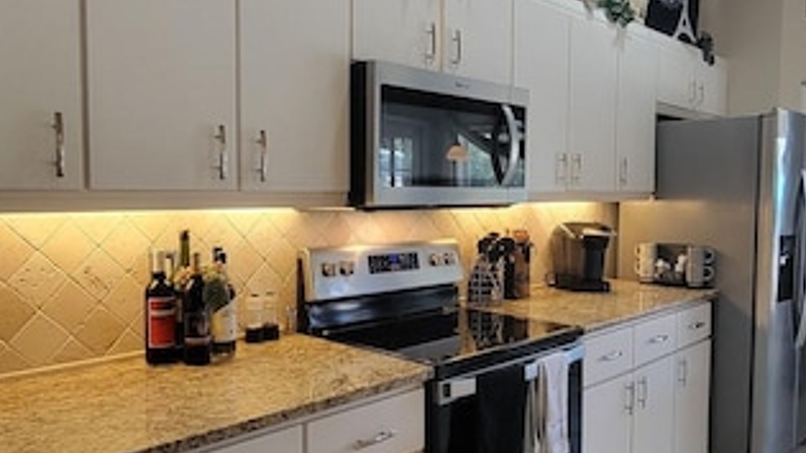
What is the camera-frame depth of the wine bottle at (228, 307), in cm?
186.0
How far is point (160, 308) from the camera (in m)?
1.816
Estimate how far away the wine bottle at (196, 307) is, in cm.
182.3
